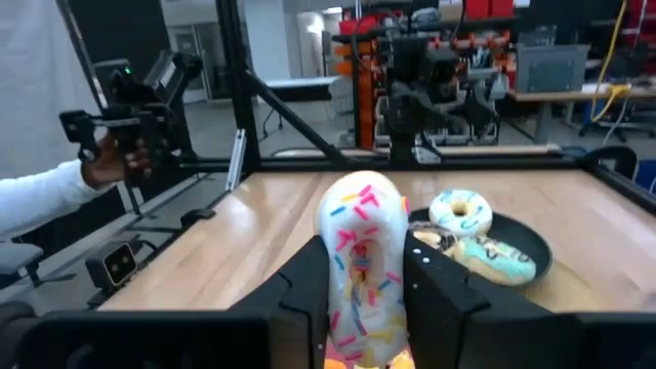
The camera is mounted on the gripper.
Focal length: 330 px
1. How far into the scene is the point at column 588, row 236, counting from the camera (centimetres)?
45.0 cm
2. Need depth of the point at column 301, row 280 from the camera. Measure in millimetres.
70 mm
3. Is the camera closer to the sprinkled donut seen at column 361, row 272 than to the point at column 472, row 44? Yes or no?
yes
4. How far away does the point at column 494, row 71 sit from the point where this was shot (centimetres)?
198.8 cm
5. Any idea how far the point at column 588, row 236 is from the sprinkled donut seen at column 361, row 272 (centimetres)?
50.0 cm
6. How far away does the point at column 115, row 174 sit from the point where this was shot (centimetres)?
67.1 cm
